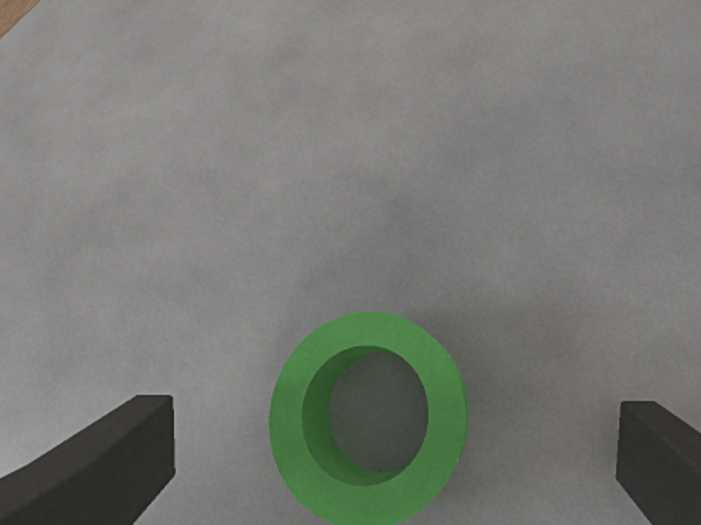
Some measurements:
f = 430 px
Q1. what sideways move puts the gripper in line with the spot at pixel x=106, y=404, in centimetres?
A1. 9.4 to the left

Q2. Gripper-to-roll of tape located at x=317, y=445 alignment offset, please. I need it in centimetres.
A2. 2.1 to the left and 0.5 down

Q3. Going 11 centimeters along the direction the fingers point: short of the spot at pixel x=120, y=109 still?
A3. No.

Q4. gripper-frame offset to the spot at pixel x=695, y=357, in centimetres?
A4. 7.8 to the right, 1.6 up and 0.9 forward

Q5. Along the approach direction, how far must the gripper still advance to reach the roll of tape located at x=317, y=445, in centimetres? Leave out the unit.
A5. 0.7

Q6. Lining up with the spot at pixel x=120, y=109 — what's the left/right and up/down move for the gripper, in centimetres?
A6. 11.6 to the left and 9.6 up

